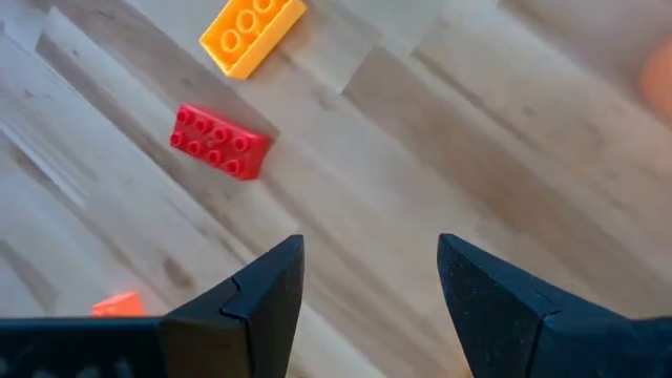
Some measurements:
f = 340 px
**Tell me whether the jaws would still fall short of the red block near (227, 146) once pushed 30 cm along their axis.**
nope

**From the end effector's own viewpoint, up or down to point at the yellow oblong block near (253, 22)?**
up

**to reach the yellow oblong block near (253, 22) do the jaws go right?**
nope

